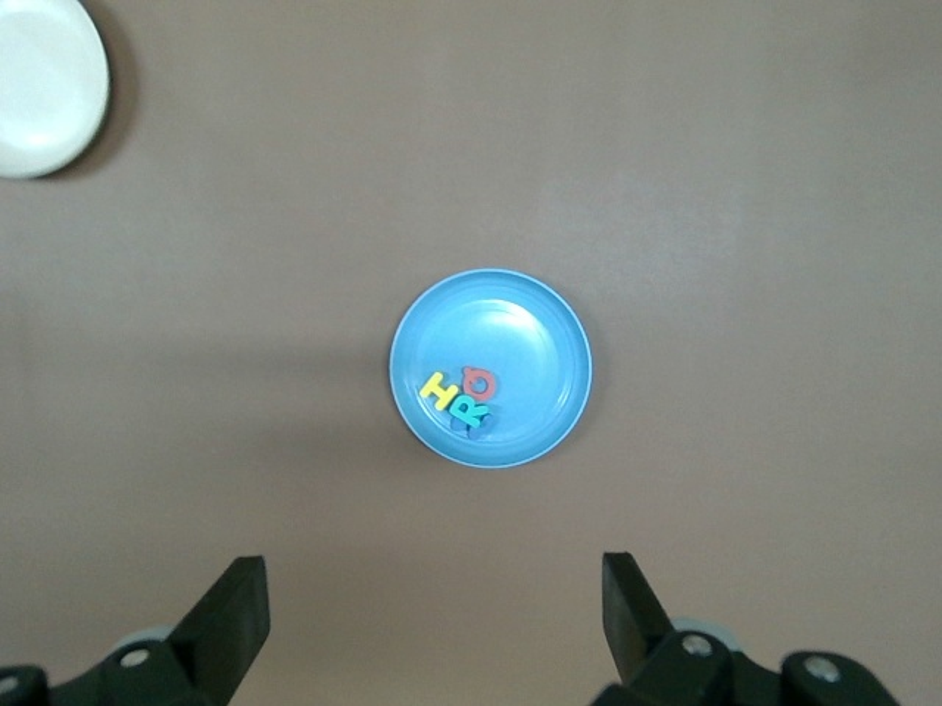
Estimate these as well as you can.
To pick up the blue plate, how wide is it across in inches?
7.7 in

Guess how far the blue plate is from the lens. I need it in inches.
22.6 in

